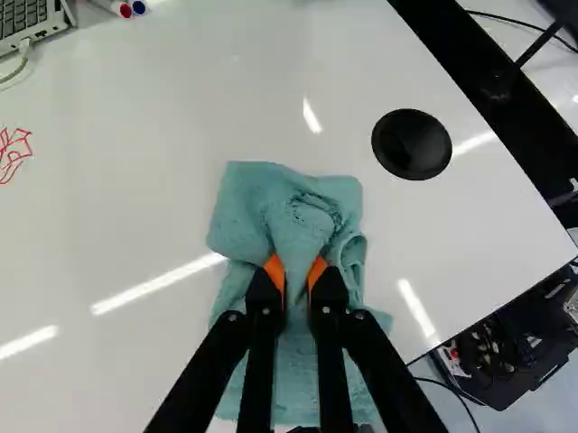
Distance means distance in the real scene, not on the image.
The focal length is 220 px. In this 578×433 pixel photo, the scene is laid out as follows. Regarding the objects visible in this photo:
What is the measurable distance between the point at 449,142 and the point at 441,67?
0.364 feet

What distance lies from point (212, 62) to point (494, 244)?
0.381m

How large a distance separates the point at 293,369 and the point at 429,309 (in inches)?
5.43

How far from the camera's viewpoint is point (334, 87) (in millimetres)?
258

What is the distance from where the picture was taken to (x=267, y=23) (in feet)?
0.920

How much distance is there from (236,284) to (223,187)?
89 mm

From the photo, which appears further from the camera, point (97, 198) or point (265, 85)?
point (265, 85)

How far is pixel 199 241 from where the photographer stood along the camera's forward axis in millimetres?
214

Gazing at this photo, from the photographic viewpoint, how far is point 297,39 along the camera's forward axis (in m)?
0.275

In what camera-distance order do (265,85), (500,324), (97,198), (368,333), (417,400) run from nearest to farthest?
1. (417,400)
2. (368,333)
3. (97,198)
4. (265,85)
5. (500,324)

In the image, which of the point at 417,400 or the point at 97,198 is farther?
the point at 97,198

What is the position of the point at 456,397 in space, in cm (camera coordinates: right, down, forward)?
(64.7, 70.0, 85.5)

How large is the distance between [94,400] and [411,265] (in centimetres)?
30.8

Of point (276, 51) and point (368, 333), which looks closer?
point (368, 333)

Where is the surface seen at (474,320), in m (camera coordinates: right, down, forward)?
(0.167, 0.090, 0.201)

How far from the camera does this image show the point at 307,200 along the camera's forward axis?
192mm

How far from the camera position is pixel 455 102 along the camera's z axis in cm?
25.6

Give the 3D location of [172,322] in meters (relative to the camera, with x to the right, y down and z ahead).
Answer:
(-0.114, 0.088, 0.195)

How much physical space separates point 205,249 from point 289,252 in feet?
0.356

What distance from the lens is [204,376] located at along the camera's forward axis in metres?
0.093

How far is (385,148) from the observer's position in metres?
0.240

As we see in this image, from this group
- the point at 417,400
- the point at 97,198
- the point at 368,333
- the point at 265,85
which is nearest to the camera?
the point at 417,400

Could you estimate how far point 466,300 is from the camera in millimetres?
205
